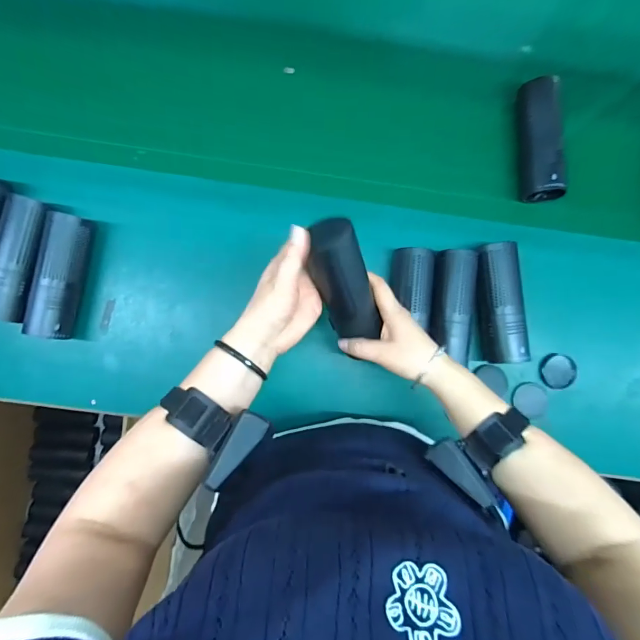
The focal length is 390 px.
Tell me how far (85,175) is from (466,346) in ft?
1.950

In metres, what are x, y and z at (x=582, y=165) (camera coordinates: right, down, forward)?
(0.747, -0.441, 1.119)

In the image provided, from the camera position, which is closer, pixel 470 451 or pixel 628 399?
pixel 470 451

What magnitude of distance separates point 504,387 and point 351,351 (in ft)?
0.902

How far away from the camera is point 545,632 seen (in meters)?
0.181

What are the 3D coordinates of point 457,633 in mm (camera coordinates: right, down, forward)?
(64, 146, 183)

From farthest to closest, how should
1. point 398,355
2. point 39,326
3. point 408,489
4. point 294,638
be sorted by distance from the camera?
point 39,326 > point 398,355 > point 408,489 > point 294,638

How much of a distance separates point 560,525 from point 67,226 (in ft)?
2.068

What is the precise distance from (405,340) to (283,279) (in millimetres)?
150

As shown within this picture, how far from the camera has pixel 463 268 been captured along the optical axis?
0.527 metres

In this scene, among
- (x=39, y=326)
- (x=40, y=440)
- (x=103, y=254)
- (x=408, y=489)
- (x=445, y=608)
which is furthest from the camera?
(x=40, y=440)

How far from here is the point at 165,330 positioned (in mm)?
555

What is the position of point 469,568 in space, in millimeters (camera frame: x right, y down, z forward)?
(78, 129, 205)

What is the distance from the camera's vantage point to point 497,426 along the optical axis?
1.196 feet

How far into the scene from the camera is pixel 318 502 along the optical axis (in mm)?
269

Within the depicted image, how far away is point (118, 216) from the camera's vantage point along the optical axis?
0.558 metres

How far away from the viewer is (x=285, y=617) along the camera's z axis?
0.568 feet

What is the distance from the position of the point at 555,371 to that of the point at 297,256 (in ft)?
1.443

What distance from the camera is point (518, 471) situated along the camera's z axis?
351 mm

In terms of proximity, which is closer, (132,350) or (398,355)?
(398,355)

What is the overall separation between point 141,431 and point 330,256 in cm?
22.5

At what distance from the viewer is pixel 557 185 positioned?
0.536 metres

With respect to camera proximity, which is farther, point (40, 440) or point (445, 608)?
point (40, 440)
